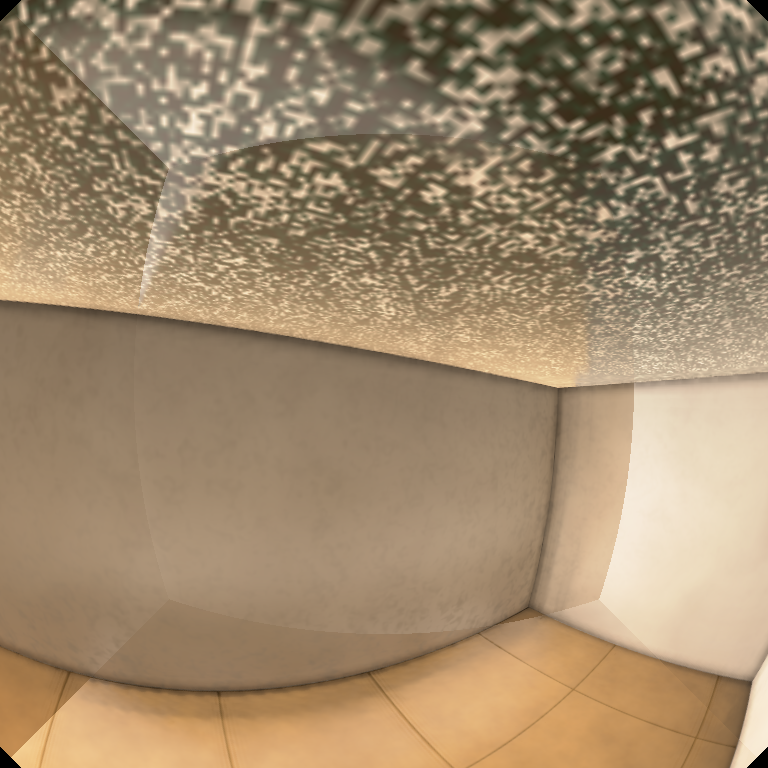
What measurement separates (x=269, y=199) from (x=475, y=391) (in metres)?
0.721

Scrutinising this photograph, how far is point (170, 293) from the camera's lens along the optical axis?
1.195ft

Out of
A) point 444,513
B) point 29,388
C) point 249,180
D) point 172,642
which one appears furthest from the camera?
point 444,513

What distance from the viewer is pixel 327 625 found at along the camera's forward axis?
581 millimetres

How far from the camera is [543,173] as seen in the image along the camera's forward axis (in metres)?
0.139

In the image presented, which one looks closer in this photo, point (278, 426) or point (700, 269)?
point (700, 269)

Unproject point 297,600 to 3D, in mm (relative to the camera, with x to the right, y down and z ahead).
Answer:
(-186, 466, 558)

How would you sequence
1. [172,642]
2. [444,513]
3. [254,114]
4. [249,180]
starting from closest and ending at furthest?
[254,114]
[249,180]
[172,642]
[444,513]

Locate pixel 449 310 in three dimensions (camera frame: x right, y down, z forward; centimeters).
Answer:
(8.4, -9.4, 39.5)

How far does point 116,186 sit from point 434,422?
722 millimetres

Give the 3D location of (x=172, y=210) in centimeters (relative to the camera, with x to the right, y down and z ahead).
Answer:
(-16.6, -13.6, 18.5)

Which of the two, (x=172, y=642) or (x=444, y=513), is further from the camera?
(x=444, y=513)

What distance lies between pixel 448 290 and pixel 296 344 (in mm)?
363

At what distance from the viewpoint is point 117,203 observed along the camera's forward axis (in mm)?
159

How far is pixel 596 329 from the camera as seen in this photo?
0.384 metres

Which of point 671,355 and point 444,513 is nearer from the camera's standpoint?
point 671,355

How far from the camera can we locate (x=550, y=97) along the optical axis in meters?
0.087

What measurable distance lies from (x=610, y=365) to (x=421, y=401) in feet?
1.483

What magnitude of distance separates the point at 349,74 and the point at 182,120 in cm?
9.3

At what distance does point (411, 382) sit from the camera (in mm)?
722

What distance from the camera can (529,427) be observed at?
923 mm

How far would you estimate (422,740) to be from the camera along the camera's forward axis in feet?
1.194

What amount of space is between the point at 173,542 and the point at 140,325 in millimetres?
409
